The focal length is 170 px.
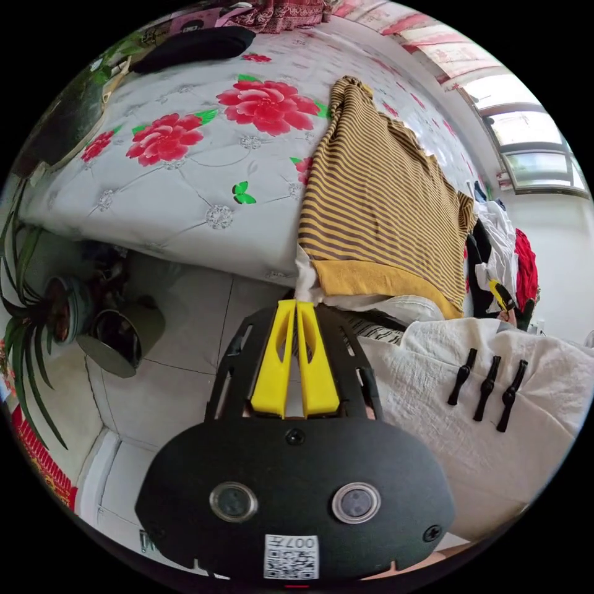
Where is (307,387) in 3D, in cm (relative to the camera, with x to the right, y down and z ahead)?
(0.4, 3.6, 6.7)

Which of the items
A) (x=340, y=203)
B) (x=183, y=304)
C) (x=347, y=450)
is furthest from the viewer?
(x=183, y=304)

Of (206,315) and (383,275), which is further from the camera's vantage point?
(206,315)

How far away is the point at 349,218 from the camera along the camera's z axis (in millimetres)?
236

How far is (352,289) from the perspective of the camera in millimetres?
235

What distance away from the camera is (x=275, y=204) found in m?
0.198

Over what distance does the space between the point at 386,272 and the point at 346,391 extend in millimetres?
244

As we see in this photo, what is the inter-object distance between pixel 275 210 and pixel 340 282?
4.92 inches

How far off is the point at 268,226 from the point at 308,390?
0.188 m

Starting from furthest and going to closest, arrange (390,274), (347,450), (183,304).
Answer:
(183,304) → (390,274) → (347,450)

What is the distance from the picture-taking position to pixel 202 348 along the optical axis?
0.814 meters

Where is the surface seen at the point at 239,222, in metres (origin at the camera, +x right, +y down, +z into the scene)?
(-0.069, -0.093, 0.186)

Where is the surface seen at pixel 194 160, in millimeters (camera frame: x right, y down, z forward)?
(-133, -181, 154)

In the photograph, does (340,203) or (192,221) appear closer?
(192,221)

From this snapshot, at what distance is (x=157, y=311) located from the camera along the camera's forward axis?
2.205 ft

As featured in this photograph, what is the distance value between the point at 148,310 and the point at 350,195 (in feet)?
2.683

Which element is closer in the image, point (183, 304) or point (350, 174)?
point (350, 174)

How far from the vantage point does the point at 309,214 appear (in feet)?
0.671

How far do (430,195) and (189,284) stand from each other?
3.368 ft

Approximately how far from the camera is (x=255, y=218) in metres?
0.191

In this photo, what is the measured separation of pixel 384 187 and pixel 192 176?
0.328m

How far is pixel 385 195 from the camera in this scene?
0.892 feet

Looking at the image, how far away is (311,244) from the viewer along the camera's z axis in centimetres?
20.7
